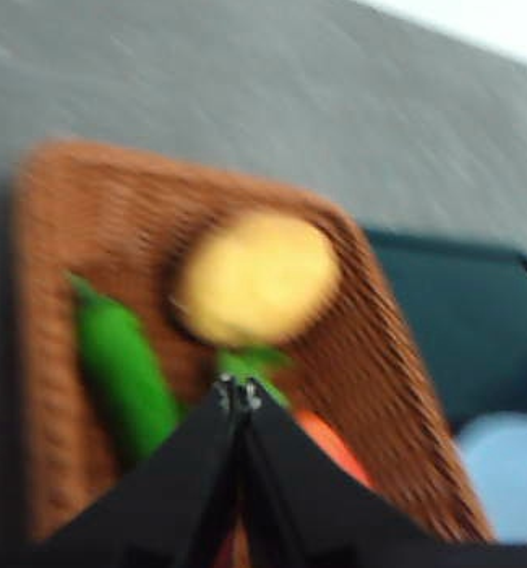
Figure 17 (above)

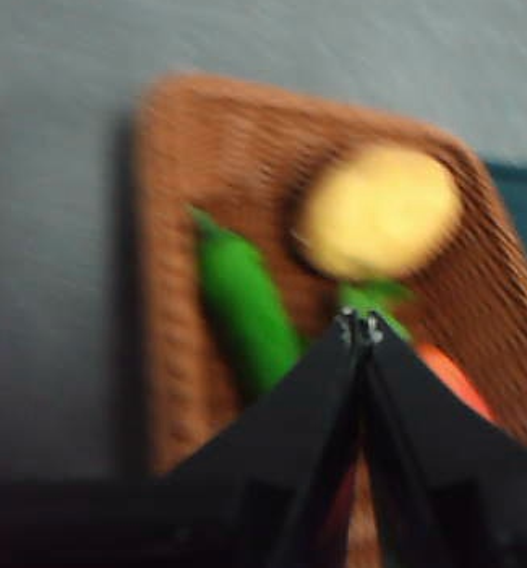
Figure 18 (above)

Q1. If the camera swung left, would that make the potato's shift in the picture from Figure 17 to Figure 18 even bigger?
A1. yes

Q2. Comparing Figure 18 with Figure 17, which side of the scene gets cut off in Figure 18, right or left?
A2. right

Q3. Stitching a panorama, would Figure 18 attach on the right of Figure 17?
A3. no

